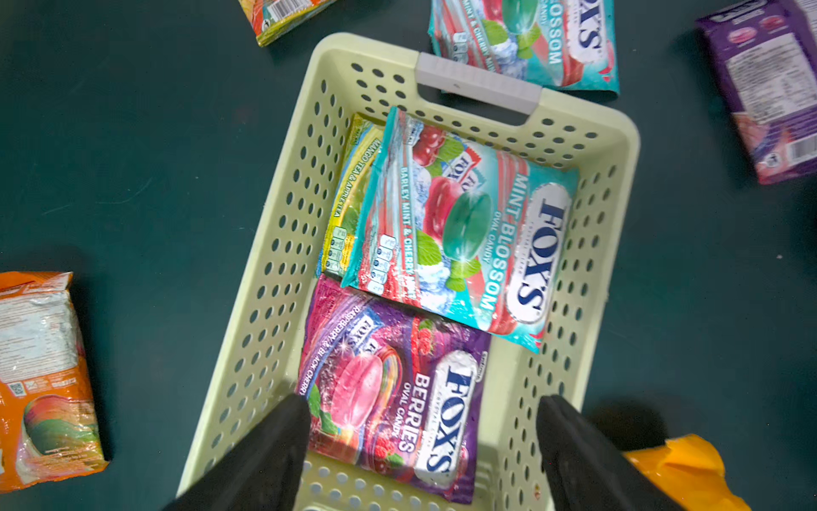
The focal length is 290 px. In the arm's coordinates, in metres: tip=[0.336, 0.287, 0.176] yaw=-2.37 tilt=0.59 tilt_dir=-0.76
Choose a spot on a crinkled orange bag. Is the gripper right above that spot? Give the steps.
Crinkled orange bag: pixel (685, 467)
Going straight down, the gripper lands at: (421, 341)
Error right in the image ≈ 0.187 m
Error up in the image ≈ -0.077 m
Image right, in the arm's axes = (cos(yaw), sin(yaw)) = (cos(-2.37), sin(-2.37)) = (-0.717, -0.697)
Image up, in the arm's axes = (-sin(yaw), cos(yaw)) = (0.697, -0.717)
Move = error right × image right + error up × image up = 0.187 × (-0.717, -0.697) + (-0.077) × (0.697, -0.717) = (-0.188, -0.075) m
Goal = tip + move = (0.336, 0.287) + (-0.188, -0.075) = (0.148, 0.212) m
Length of the move = √((-0.188)² + (-0.075)²) = 0.202 m
Lined up (within 0.02 m)? 0.202 ≥ 0.02, so no
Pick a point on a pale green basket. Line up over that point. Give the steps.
Pale green basket: pixel (364, 75)
Going straight down, the gripper lands at: (421, 341)
Error right in the image ≈ -0.042 m
Error up in the image ≈ 0.175 m
Image right, in the arm's axes = (cos(yaw), sin(yaw)) = (cos(-2.37), sin(-2.37)) = (-0.717, -0.697)
Image up, in the arm's axes = (-sin(yaw), cos(yaw)) = (0.697, -0.717)
Move = error right × image right + error up × image up = -0.042 × (-0.717, -0.697) + 0.175 × (0.697, -0.717) = (0.152, -0.096) m
Goal = tip + move = (0.336, 0.287) + (0.152, -0.096) = (0.488, 0.191) m
Length of the move = √(0.152² + (-0.096)²) = 0.180 m
Already lined up (within 0.02 m)? 0.180 ≥ 0.02, so no
